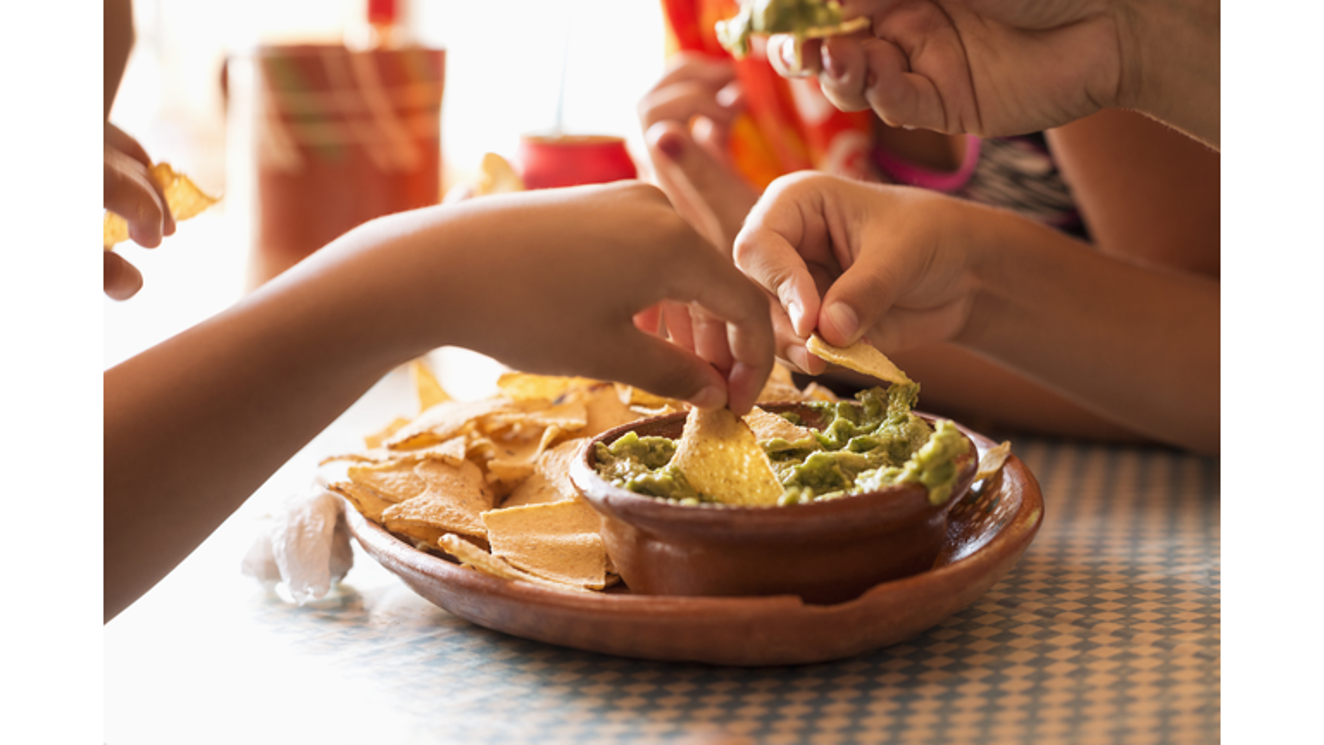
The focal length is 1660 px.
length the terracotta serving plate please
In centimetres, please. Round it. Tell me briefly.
23cm.

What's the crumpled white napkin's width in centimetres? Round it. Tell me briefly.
About 4cm.

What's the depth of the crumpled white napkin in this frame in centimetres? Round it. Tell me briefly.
Close to 68cm.

